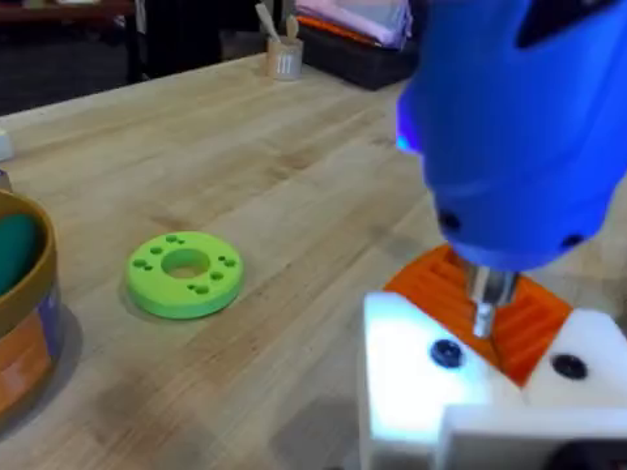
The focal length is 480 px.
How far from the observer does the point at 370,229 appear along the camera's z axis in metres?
0.494

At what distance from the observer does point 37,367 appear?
277 millimetres

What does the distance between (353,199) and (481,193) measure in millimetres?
454

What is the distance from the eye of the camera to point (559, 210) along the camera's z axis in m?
0.083

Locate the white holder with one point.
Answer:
[450,391]

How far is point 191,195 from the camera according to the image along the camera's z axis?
1.644 ft

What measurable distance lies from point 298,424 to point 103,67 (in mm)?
3203

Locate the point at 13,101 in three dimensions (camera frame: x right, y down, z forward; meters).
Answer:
(-1.508, -0.675, 2.495)

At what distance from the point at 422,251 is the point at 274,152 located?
23.7 centimetres

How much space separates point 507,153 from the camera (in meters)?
0.079

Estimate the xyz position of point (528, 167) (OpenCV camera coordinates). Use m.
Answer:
(0.036, -0.011, 0.078)

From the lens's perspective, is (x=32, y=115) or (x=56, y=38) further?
(x=56, y=38)

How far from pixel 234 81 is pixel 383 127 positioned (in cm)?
25.5

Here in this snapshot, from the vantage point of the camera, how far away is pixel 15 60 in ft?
9.582

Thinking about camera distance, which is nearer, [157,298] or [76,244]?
[157,298]

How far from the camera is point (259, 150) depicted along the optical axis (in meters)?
0.601

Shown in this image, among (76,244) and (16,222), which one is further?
(76,244)

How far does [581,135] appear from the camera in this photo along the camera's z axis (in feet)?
0.242
